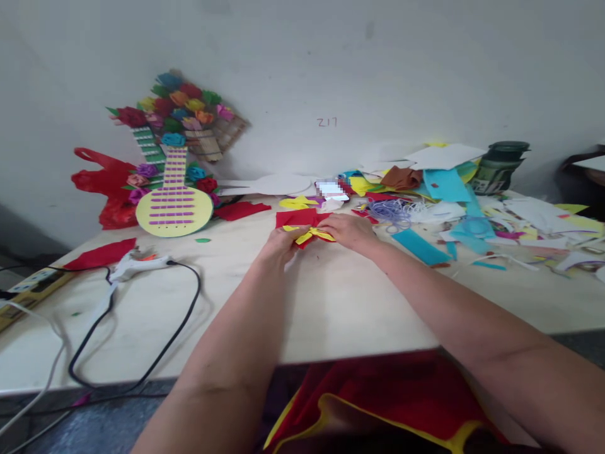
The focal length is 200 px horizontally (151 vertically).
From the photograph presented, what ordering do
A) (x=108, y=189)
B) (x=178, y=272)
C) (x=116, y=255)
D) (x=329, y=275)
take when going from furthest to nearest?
(x=108, y=189) → (x=116, y=255) → (x=178, y=272) → (x=329, y=275)

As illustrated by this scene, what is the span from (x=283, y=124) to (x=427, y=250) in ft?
2.093

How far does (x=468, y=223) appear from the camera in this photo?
386 millimetres

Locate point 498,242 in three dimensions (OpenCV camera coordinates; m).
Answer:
(0.376, 0.040, 0.354)

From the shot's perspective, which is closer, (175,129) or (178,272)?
(178,272)

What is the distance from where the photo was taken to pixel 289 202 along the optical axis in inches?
24.29

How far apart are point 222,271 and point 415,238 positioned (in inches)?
15.96

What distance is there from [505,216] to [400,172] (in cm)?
28.4

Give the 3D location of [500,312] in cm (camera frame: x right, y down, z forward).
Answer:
(20.6, 11.8, 19.4)

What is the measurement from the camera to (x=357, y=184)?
617mm

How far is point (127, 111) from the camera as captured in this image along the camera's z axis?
53.7 cm

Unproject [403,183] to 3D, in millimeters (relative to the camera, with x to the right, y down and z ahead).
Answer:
(272, -154, 511)

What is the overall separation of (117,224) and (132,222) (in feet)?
0.142

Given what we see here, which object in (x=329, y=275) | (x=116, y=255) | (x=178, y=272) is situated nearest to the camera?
(x=329, y=275)

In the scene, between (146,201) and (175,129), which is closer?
(146,201)

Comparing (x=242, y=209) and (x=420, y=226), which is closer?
(x=420, y=226)

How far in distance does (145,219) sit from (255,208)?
283 millimetres

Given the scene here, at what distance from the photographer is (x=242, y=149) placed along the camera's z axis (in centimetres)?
68.8

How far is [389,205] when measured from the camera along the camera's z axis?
1.572ft

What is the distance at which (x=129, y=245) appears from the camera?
543mm

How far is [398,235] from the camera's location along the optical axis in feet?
1.388

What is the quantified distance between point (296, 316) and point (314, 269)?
107 millimetres

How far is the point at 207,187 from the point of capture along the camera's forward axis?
2.021 ft
